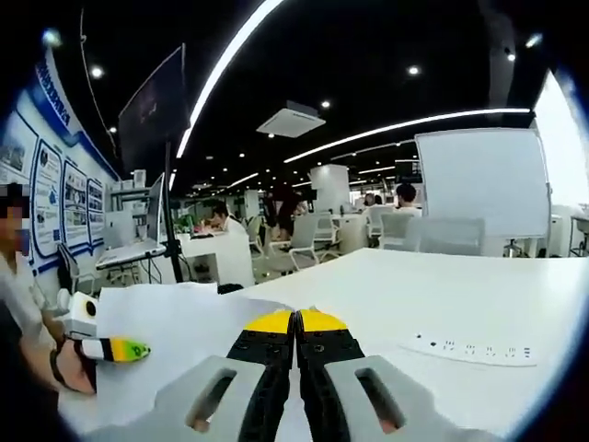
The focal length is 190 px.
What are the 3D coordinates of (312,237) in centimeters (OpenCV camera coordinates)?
(20.3, 16.0, 222.6)

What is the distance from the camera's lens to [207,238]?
1.83 m

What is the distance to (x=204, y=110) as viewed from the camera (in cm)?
270.7

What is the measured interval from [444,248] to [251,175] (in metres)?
5.43

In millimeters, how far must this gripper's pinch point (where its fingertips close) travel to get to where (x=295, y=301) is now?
368

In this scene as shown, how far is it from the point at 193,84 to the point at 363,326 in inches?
124.67

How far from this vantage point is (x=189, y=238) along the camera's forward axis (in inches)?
72.33

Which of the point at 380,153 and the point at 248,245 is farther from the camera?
the point at 380,153

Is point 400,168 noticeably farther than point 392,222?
Yes

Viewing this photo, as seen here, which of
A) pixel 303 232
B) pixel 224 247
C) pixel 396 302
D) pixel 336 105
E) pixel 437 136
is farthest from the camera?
pixel 336 105

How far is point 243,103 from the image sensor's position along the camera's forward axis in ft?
9.12

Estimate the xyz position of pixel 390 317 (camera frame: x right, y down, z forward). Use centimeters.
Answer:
(19.7, 19.3, 32.9)

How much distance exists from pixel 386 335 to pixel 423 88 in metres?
3.65

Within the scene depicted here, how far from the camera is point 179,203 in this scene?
462.9 centimetres

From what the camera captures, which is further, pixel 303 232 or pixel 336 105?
pixel 336 105

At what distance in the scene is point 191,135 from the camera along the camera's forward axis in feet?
11.49

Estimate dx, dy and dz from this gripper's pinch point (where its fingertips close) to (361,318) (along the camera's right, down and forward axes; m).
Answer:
(0.126, 0.141, 0.222)

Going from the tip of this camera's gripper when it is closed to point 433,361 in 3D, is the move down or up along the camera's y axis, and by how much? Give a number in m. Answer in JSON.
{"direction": "down", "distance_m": 0.149}

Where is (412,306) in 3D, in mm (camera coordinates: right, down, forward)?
(266, 187, 348)

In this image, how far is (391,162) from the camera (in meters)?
4.83

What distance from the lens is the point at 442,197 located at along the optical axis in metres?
0.82

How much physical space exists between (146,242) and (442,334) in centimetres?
92.3

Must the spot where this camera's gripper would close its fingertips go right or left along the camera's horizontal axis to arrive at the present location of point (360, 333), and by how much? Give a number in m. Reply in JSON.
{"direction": "right", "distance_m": 0.108}

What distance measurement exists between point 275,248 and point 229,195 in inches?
121.46

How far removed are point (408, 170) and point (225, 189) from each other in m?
4.41

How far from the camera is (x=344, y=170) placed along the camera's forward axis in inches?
194.71

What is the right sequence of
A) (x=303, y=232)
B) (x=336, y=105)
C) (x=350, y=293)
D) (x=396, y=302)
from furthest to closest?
(x=336, y=105), (x=303, y=232), (x=350, y=293), (x=396, y=302)
